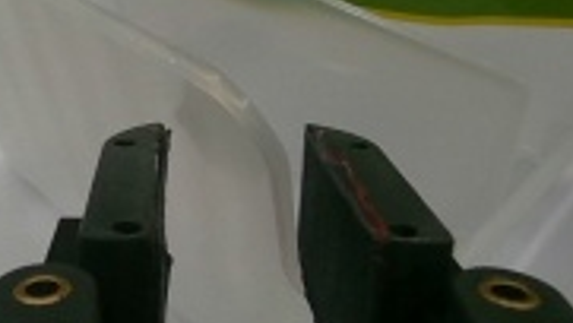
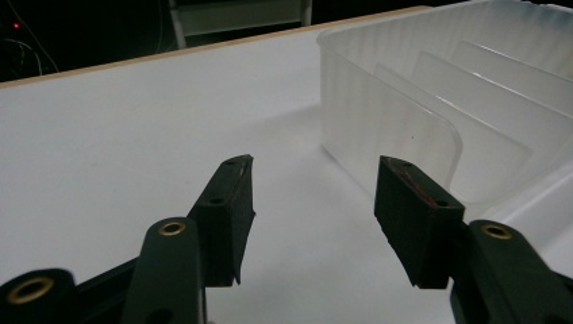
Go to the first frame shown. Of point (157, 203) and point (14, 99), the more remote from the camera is point (14, 99).
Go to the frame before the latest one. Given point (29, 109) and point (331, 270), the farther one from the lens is point (29, 109).
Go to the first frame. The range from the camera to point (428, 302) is 78 mm.
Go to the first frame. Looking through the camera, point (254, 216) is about 106 mm away.
